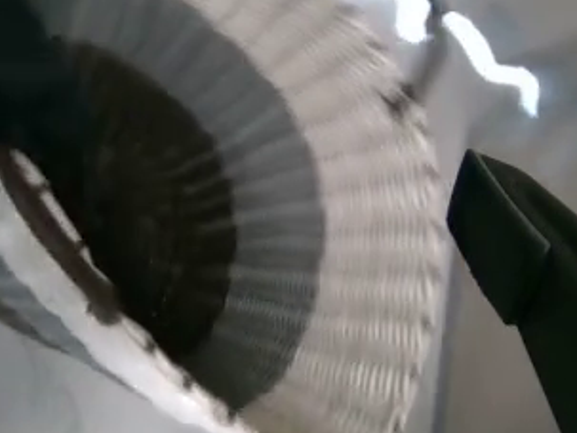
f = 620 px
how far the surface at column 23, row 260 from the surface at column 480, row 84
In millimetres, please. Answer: Approx. 1180 millimetres.
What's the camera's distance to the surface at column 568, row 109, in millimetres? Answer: Approx. 1268 millimetres.
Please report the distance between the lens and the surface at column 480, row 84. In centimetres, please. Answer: Approx. 138.2 centimetres.
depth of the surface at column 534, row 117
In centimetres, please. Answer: Approx. 131.0 centimetres.
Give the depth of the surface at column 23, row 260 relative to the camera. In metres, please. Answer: Approx. 0.399 metres.
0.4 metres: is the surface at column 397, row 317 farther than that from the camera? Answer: Yep.
